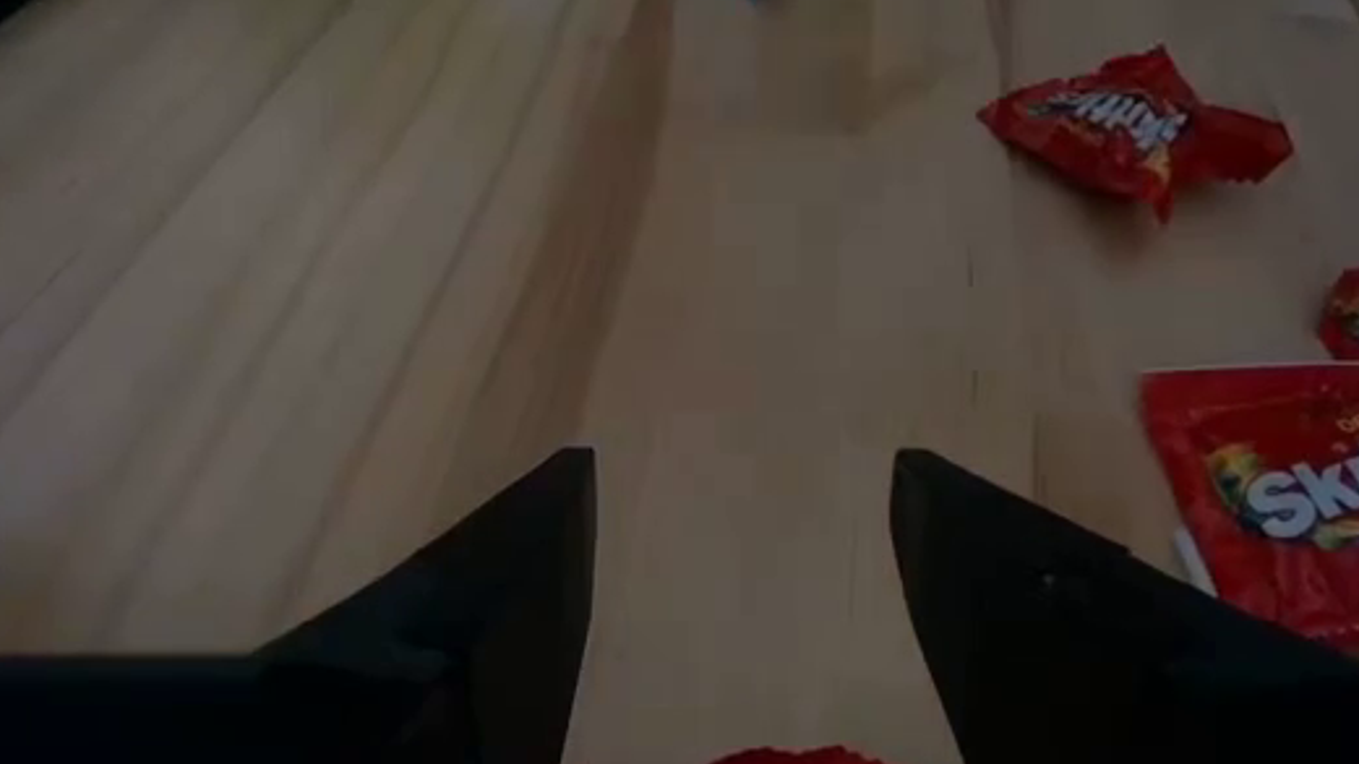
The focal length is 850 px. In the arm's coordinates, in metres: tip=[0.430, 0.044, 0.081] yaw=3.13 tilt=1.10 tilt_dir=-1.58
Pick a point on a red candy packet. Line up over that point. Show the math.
Red candy packet: at (1117, 126)
Going straight down, the gripper lands at: (735, 713)
Error right in the image ~ 0.121 m
Error up in the image ~ 0.160 m
Image right, in the arm's axes = (cos(yaw), sin(yaw)) = (cos(3.13), sin(3.13)) = (-1.000, 0.012)
Image up, in the arm's axes = (-sin(yaw), cos(yaw)) = (-0.012, -1.000)
Move = error right * image right + error up * image up = 0.121 * (-1.000, 0.012) + 0.160 * (-0.012, -1.000) = (-0.123, -0.159) m
Target = tip + move = (0.430, 0.044) + (-0.123, -0.159) = (0.307, -0.115) m
Distance to move = sqrt((-0.123)**2 + (-0.159)**2) = 0.201 m
Already lined up (within 0.02 m)? 0.201 >= 0.02, so no
